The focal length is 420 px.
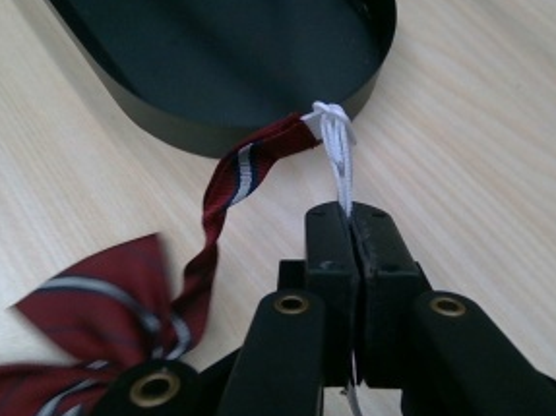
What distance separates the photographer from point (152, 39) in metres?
0.23

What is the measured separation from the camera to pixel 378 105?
0.22 metres

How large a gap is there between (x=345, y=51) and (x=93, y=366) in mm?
195

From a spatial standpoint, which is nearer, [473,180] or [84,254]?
[84,254]

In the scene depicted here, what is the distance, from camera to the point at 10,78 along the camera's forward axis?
0.21 meters

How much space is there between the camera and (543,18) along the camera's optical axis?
26.0 cm

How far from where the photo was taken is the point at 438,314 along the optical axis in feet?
0.22

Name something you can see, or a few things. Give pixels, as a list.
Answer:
- red strap (235, 171)

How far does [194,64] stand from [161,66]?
0.055 feet

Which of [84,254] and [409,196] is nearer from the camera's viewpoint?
[84,254]

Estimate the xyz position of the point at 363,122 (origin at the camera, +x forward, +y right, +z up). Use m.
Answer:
(0.217, 0.045, 0.044)

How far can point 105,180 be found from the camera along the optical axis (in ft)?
0.64

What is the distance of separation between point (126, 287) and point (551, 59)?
26.9 centimetres

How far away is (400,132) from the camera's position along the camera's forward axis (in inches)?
8.52

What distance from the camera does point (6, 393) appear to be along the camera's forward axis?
0.15 m

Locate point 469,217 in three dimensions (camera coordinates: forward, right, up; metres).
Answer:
(0.200, 0.094, -0.005)

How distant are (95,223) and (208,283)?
56 millimetres

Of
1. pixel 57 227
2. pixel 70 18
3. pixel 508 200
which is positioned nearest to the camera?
pixel 57 227
